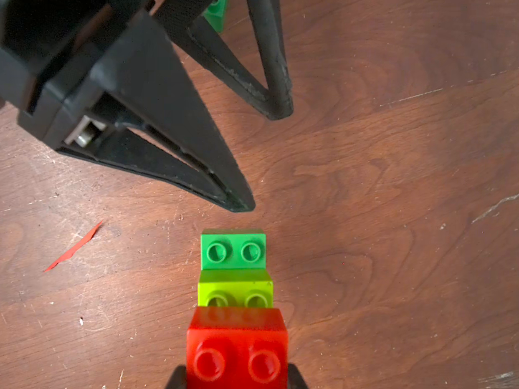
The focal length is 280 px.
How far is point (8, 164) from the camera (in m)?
0.218
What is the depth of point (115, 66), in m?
0.074
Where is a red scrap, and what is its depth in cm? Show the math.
Location: (85, 240)
Edges: (51, 269), (99, 227)
Size in the image = √((99 − 51)² + (269 − 227)²) = 64 px
Actual size ≈ 5.1 cm
Depth = focal length × actual size / size in the image = 280 × 5.1 / 64 = 22.3 cm
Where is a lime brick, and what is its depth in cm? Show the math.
Location: (227, 288)
Edges: (198, 288), (272, 288)
Size in the image = 272 − 198 = 74 px
Actual size ≈ 2.7 cm
Depth = focal length × actual size / size in the image = 280 × 2.7 / 74 = 10.2 cm
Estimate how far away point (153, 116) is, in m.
0.085
